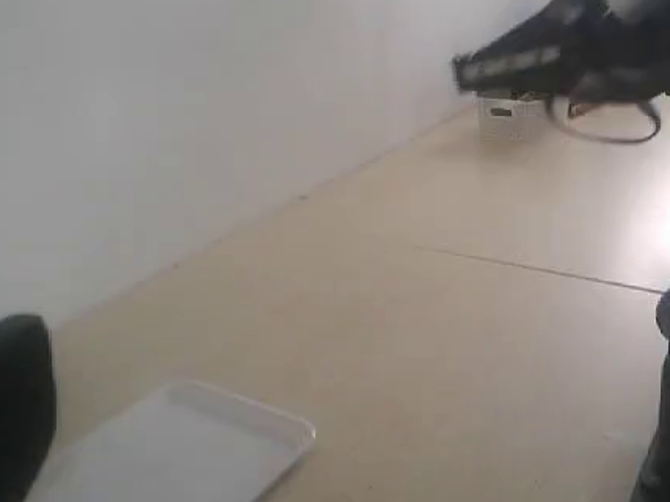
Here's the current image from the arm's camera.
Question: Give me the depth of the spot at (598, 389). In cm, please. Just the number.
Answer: 73.5

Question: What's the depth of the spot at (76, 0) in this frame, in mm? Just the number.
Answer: 887

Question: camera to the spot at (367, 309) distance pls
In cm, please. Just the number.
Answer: 91.9

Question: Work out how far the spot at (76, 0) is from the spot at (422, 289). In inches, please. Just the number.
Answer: 20.7

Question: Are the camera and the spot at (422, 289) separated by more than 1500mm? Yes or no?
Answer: No.

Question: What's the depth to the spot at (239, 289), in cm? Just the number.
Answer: 100.5

